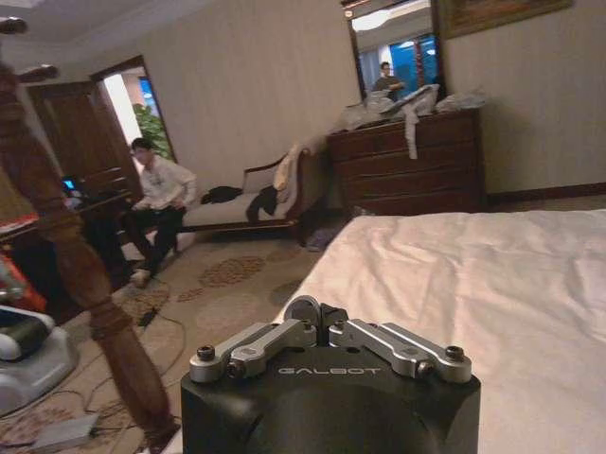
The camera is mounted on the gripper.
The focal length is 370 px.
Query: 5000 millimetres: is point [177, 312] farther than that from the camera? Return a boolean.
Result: false
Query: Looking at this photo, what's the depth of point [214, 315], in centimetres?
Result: 247.0 centimetres
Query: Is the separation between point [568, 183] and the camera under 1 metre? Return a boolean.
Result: false
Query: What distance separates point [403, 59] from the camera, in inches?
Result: 119.9 inches
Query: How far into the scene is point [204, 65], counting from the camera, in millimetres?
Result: 3839 millimetres
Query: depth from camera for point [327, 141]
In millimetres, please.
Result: 3132 millimetres
